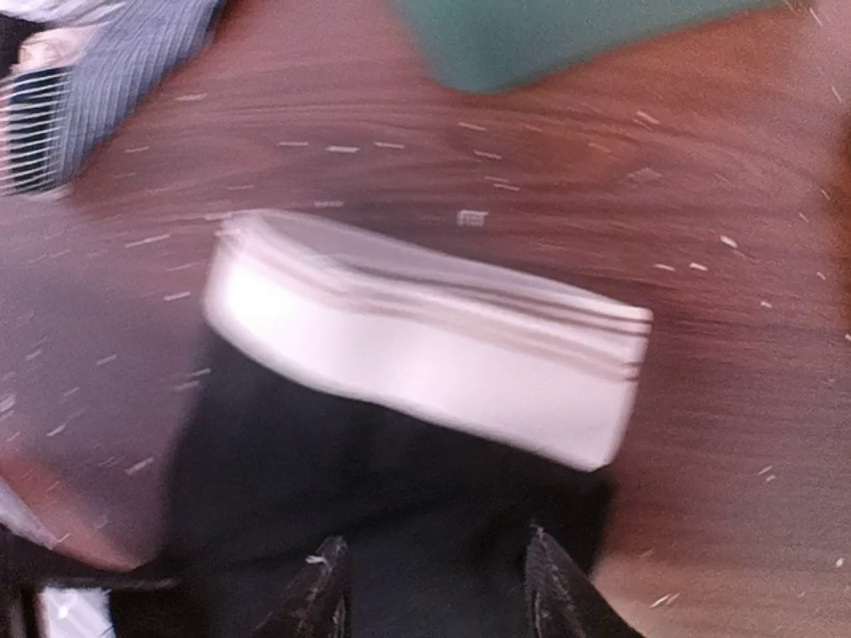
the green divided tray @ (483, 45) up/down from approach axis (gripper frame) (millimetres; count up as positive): 127
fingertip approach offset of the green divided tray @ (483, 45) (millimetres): 143
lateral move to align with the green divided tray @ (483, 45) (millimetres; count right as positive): 21
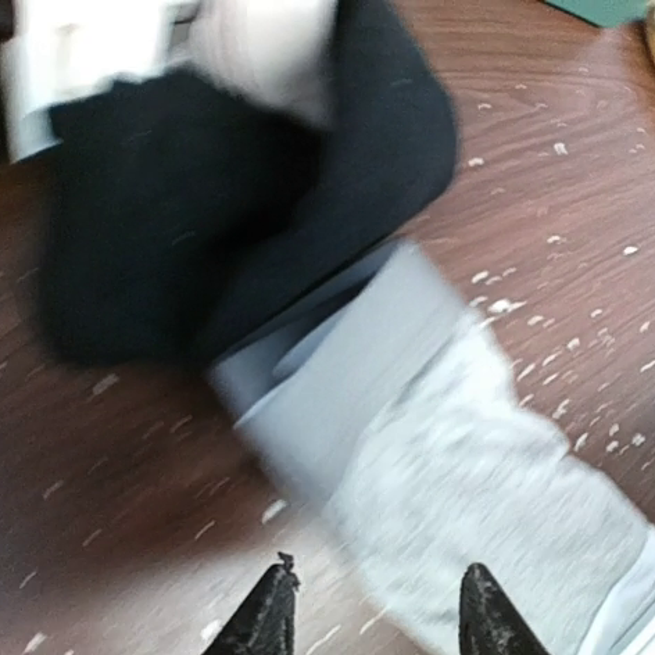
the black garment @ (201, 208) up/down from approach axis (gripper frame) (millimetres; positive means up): 70
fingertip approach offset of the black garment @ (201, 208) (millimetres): 65
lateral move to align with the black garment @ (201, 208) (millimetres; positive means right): -50
